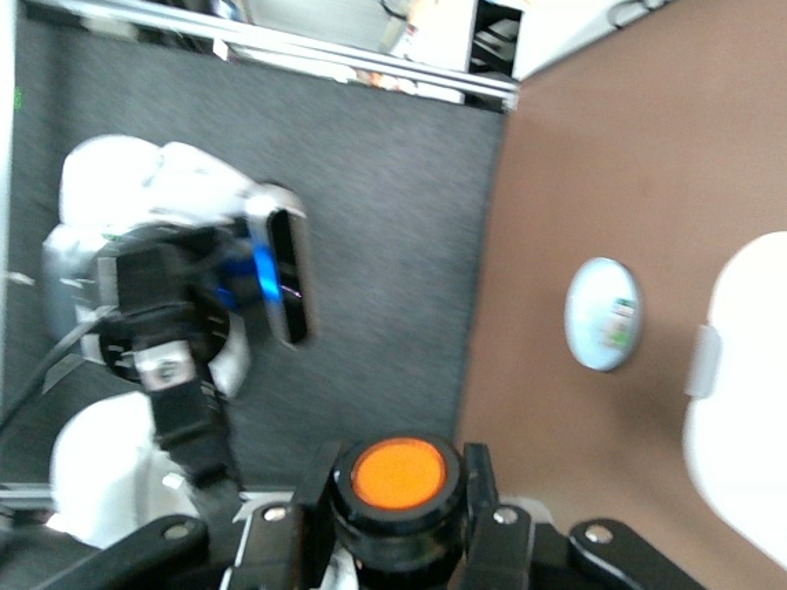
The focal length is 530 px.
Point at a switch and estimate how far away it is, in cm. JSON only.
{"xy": [399, 479], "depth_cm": 13.2}
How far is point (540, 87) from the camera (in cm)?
126.0
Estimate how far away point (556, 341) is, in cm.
104.9
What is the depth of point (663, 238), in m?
0.772
